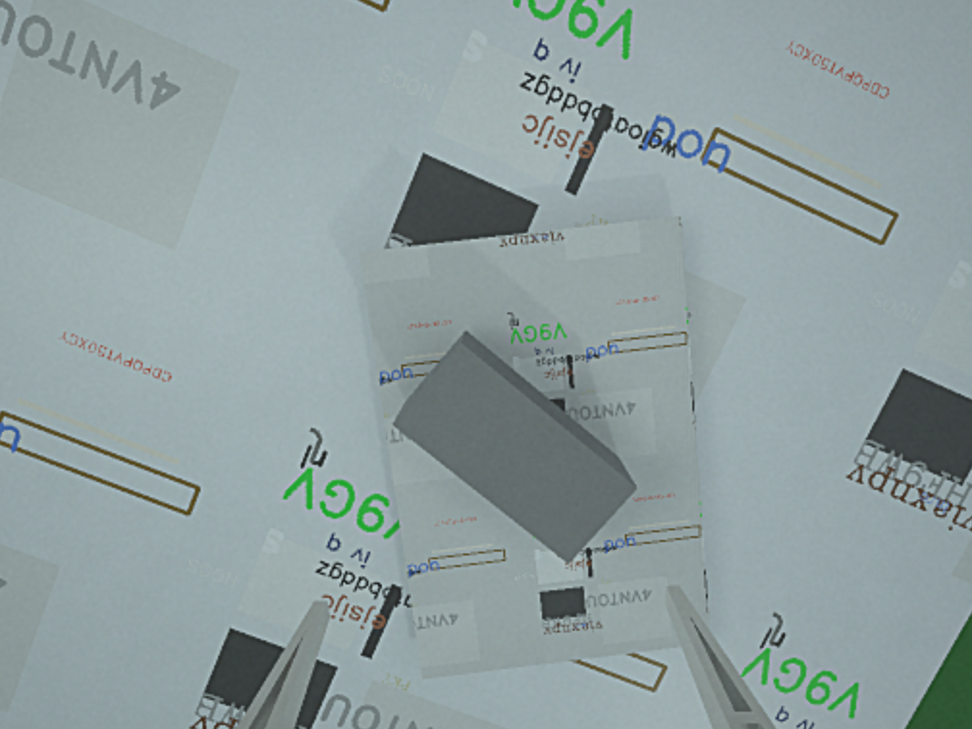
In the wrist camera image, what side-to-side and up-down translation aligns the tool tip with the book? Right 1.6 inches / up 0.2 inches.
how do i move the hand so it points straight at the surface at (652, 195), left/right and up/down Right 2.5 inches / up 2.8 inches.
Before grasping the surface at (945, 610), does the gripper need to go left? No.
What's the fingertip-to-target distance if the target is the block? Approx. 3.1 inches.
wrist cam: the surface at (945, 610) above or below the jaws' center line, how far Down 4.2 inches.
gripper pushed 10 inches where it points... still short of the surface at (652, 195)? No.
